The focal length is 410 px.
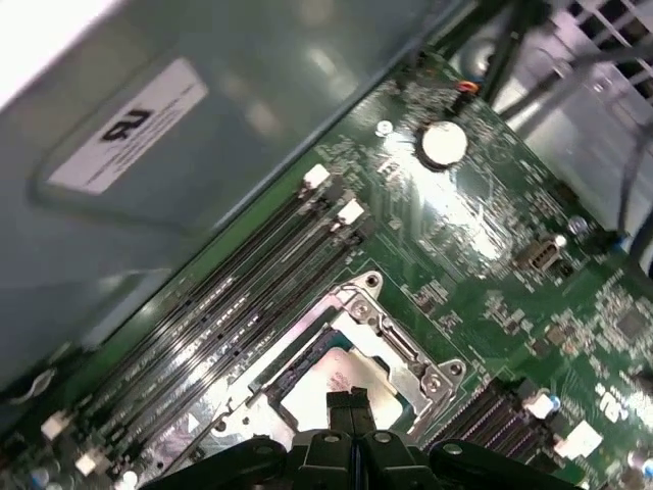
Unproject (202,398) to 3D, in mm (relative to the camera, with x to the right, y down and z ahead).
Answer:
(-54, 67, 180)

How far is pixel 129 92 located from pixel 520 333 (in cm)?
18.4

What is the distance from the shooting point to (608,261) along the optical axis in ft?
0.619

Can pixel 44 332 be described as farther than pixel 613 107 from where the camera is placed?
No

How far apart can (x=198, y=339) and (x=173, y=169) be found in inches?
4.00

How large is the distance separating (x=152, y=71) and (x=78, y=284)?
0.075 m

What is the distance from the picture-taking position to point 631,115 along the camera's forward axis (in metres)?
0.201

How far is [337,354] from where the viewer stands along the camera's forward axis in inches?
6.90

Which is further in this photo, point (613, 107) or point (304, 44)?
point (613, 107)

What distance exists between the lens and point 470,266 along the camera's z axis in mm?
186

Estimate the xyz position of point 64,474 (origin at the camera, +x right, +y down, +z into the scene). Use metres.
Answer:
(-0.115, 0.100, 0.178)

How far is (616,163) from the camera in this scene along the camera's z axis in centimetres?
20.3

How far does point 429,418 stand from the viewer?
7.12 inches

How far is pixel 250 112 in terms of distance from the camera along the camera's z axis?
0.108 m

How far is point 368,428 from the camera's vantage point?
0.123 metres

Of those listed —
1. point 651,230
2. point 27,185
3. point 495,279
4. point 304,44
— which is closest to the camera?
point 27,185

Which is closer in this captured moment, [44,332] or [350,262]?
[44,332]

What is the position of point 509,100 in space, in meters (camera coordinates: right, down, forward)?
(0.094, -0.075, 0.204)

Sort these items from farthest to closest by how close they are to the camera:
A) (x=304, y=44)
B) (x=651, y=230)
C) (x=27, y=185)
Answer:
(x=651, y=230) → (x=304, y=44) → (x=27, y=185)

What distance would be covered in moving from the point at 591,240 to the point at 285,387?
15.6cm

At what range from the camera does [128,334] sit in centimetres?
17.9

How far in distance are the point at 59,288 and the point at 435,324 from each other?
0.146 metres

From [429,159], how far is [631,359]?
0.134m
